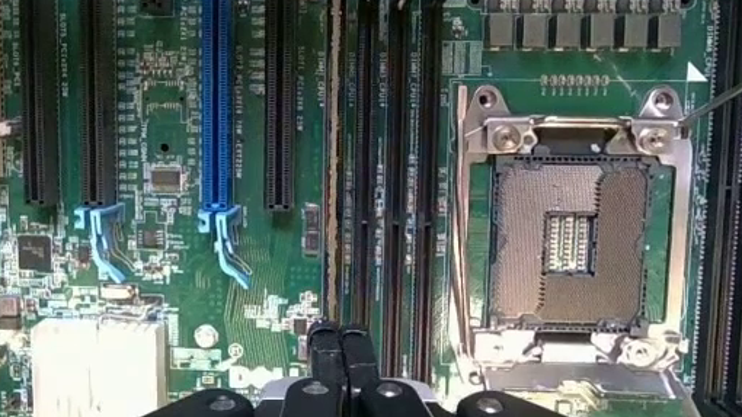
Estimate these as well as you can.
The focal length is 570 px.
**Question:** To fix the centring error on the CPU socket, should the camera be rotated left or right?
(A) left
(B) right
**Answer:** (B) right

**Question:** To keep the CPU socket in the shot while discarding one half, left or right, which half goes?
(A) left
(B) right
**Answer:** (A) left

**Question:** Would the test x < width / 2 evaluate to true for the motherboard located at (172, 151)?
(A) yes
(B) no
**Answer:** (A) yes

